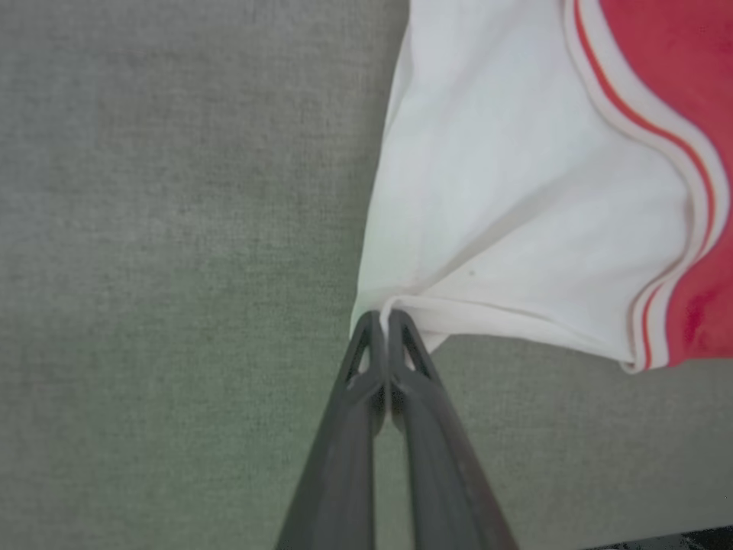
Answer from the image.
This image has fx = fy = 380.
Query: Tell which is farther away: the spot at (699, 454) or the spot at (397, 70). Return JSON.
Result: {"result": "spot at (699, 454)"}
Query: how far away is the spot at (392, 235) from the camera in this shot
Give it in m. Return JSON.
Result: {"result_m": 0.111}
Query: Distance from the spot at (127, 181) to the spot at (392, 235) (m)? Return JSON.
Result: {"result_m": 0.079}
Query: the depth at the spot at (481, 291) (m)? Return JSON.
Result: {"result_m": 0.113}
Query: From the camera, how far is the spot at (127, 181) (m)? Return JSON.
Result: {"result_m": 0.112}
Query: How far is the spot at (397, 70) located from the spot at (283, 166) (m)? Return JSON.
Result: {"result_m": 0.045}
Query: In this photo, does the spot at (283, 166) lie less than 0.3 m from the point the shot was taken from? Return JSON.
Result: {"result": true}
